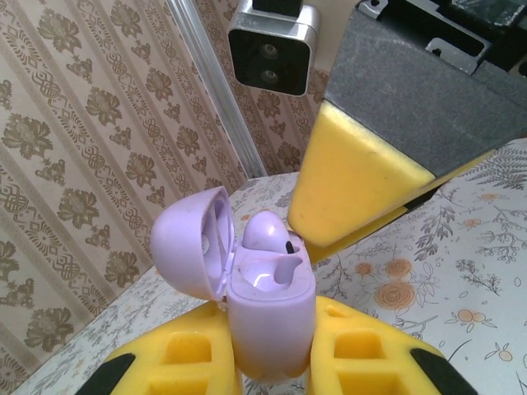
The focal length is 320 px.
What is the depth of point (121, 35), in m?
0.636
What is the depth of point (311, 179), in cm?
9.0
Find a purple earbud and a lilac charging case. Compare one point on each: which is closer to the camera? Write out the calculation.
Purple earbud: pixel (266, 234), depth: about 8.9 cm
Lilac charging case: pixel (281, 304), depth: about 6.3 cm
Depths: 6.3 < 8.9
Answer: lilac charging case
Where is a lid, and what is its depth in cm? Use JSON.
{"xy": [193, 234], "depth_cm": 6.7}
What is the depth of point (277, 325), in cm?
6.4
